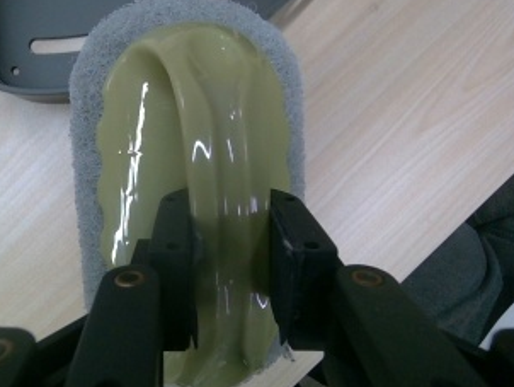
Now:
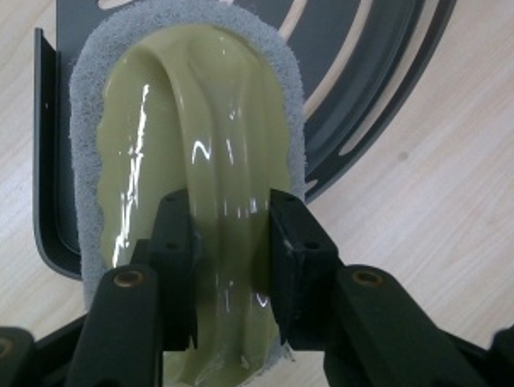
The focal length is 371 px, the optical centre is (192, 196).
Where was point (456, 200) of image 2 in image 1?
[430, 62]
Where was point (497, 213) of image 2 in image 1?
[473, 80]
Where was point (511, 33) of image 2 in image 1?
out of view
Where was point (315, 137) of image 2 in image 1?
out of view
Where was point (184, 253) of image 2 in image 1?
on the gripper
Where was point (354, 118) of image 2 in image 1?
out of view
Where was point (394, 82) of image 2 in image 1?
out of view
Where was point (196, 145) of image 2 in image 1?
moved
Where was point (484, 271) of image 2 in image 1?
[455, 144]
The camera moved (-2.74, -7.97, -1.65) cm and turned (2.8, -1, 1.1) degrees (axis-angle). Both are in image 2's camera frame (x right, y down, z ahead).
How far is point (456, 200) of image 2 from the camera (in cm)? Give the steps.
Match in image 1: (430, 62)
Lens distortion: small
Corrected for the turn = (430, 62) rotated by (-2.8, 1, -1.1) degrees = (433, 76)
Parallax in y = 76 - 200 = -124 px
Pixels from centre = 76 - 196 = -120 px
Depth = (focal length * move down - pixels from centre * move ahead) / parallax = (371 * (-7.97) - (-120) * (-1.65)) / (-124) = (-2956.87 - 198) / (-124) = -3154.87 / (-124) = 25.4 cm
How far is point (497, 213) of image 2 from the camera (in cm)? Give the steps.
Match in image 1: (473, 80)
Lens distortion: small
Corrected for the turn = (473, 80) rotated by (-2.8, 1, -1.1) degrees = (477, 93)
Parallax in y = 93 - 213 = -120 px
Pixels from centre = 93 - 196 = -103 px
Depth = (focal length * move down - pixels from centre * move ahead) / parallax = (371 * (-7.97) - (-103) * (-1.65)) / (-120) = (-2956.87 - 169.95) / (-120) = -3126.82 / (-120) = 26.1 cm
